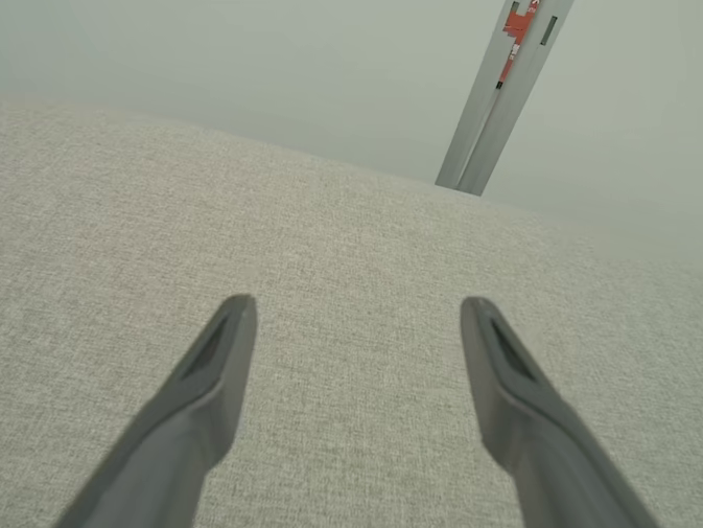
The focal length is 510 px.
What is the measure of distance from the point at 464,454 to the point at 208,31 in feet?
2.012

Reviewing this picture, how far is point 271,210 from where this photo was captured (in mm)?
329

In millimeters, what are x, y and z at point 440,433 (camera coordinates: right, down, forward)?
(40, 74, 218)

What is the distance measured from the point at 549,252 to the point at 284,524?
0.290m

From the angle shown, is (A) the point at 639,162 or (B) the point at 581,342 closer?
(B) the point at 581,342

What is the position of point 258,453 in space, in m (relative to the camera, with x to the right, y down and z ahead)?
(-0.035, 0.072, 0.191)

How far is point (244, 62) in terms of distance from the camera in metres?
0.664

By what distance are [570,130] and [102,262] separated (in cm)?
67.2

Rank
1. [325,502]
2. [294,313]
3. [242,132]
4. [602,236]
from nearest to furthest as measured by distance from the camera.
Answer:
[325,502] → [294,313] → [602,236] → [242,132]

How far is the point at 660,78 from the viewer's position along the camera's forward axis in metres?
0.688

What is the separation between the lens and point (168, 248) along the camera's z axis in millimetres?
272

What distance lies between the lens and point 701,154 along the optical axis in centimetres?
74.6

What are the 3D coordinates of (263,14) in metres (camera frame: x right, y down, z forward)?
(-0.107, -0.311, 0.633)

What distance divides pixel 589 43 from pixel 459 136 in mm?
198

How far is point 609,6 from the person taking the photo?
0.639m

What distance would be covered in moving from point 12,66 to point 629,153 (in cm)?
86.4

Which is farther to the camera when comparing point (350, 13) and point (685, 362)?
point (350, 13)

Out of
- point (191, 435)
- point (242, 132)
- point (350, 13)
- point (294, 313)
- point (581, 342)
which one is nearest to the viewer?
point (191, 435)

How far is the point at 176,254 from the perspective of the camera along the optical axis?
26.9 cm

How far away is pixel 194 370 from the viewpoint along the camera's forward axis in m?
0.082

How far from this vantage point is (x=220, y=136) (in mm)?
430

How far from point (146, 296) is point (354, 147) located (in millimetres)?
534

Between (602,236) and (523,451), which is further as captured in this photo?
(602,236)
